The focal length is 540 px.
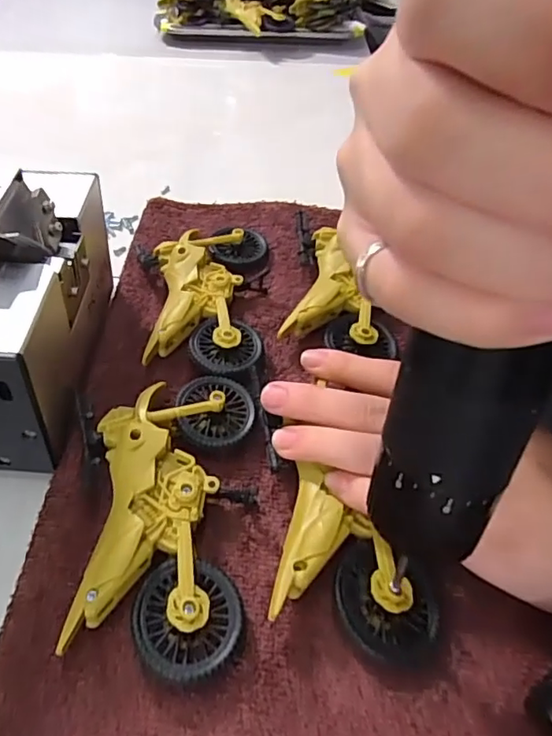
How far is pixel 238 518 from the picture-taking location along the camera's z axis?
0.763 ft

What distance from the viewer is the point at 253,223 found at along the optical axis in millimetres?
356

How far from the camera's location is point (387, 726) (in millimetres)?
196

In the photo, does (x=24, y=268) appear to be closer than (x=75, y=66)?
Yes

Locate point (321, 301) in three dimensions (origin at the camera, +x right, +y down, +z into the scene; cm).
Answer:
(2.2, -4.0, 29.5)

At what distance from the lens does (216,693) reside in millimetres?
193

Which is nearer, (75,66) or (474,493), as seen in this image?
(474,493)

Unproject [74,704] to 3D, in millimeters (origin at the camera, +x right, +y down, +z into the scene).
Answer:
(-67, 105, 185)

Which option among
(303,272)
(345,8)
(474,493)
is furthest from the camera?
(345,8)

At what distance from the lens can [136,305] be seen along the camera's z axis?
302 mm

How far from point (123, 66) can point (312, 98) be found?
0.226m

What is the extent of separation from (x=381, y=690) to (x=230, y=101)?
2.002ft

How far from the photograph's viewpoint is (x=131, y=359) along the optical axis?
273 millimetres

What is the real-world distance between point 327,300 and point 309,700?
17.7 centimetres

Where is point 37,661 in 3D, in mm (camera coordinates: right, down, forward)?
(-81, 95, 188)

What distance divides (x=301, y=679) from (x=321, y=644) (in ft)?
0.045

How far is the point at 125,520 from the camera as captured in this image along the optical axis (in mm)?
206

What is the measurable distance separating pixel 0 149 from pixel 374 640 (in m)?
0.666

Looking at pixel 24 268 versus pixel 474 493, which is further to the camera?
pixel 24 268

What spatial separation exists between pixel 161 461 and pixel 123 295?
0.121 meters

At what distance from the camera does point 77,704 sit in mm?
185

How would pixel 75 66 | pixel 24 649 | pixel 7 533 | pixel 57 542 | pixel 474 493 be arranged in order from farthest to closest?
pixel 75 66 > pixel 7 533 > pixel 57 542 > pixel 24 649 > pixel 474 493

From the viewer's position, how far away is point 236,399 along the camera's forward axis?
0.850 ft
